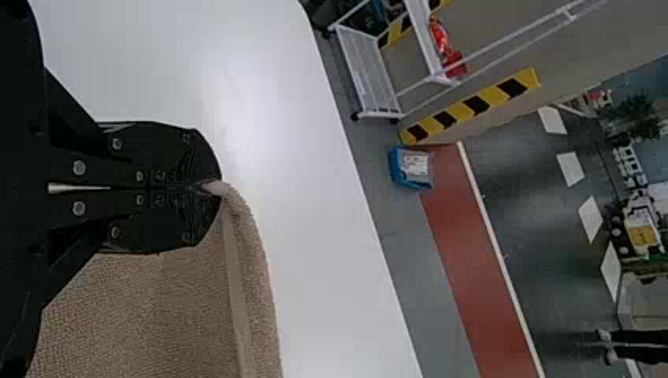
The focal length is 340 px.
- the spot at pixel <619, 342> range from camera: 3.87m
- the spot at pixel <189, 35> / the spot at pixel <194, 65> distance: 0.03m
- camera range to the spot at pixel <194, 65>: 0.33m
